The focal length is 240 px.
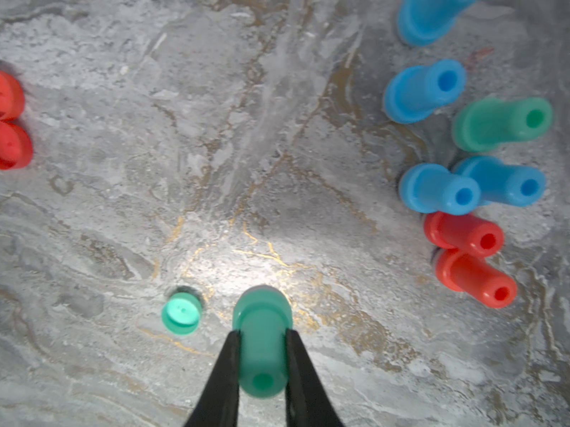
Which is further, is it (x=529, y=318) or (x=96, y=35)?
(x=529, y=318)

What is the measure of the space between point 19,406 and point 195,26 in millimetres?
284

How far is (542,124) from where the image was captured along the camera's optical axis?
0.117 metres

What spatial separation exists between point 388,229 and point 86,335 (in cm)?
21.9

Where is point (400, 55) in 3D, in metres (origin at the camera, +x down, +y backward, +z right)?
(-0.082, -0.138, 0.064)

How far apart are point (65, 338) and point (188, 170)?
14.7 centimetres

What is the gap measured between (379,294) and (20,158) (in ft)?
0.779

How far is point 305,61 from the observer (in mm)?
135

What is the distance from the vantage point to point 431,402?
7.48 inches

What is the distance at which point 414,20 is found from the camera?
0.398ft

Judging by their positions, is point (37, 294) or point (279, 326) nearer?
point (279, 326)

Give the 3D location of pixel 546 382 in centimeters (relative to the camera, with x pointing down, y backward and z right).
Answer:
(11.3, -19.1, 18.6)

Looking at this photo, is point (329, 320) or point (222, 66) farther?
point (329, 320)

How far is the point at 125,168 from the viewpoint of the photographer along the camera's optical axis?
0.140m

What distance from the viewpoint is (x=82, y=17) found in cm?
12.2

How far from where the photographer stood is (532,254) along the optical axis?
0.170m

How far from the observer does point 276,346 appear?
8.4cm
